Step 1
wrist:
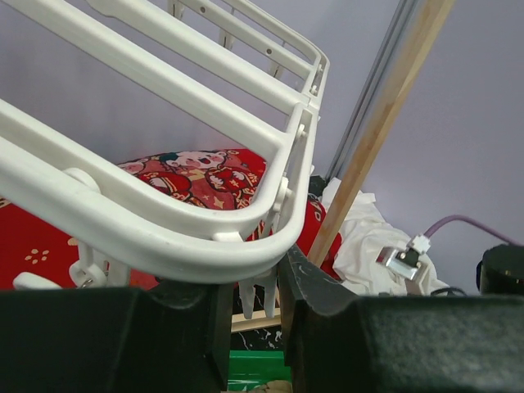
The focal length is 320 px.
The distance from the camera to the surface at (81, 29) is 6.1 inches.
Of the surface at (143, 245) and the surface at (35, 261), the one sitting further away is the surface at (35, 261).
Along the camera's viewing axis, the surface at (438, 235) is 32.3 inches out.
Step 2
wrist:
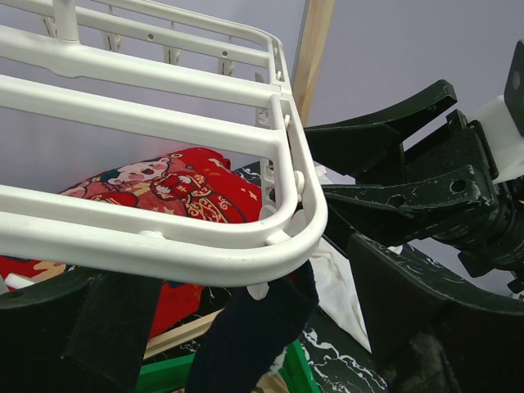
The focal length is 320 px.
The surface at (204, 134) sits 6.6 inches from the camera.
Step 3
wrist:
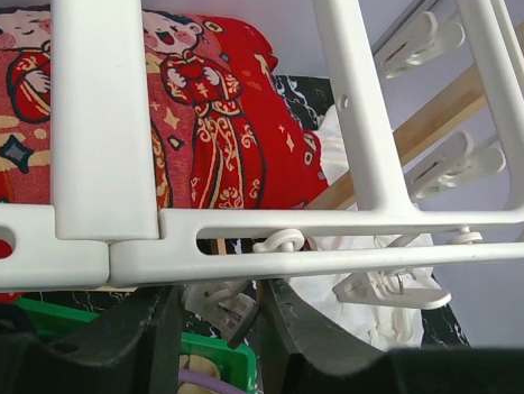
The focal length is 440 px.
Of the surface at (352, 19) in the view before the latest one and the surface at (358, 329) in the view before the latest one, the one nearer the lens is the surface at (358, 329) in the view before the latest one.
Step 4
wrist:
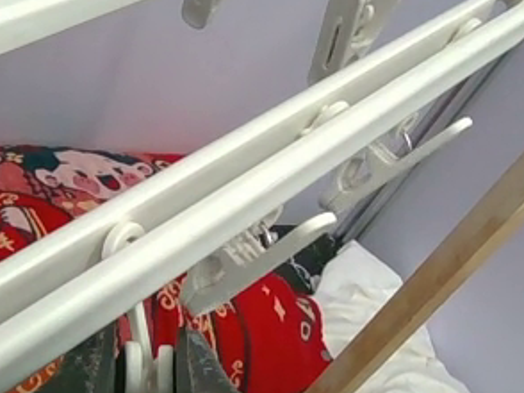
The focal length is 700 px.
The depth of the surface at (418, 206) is 42.2 inches.
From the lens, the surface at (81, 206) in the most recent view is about 24.0 inches away.
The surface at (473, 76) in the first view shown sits 27.7 inches from the camera.
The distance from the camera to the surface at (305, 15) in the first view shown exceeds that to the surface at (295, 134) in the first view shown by 20.2 inches.
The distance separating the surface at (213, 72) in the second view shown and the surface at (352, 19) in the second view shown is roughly 14.7 inches.
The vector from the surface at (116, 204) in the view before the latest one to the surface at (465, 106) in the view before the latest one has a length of 10.1 inches.
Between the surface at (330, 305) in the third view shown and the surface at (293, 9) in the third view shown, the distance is 19.4 inches.
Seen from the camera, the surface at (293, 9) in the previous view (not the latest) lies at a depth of 29.8 inches.
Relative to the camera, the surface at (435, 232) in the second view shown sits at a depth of 7.4 inches.
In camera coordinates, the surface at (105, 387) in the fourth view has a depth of 4.3 inches.
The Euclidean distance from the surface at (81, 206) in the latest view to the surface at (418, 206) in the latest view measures 23.7 inches.
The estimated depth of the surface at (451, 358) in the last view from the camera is 39.9 inches.
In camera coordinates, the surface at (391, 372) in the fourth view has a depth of 34.2 inches.
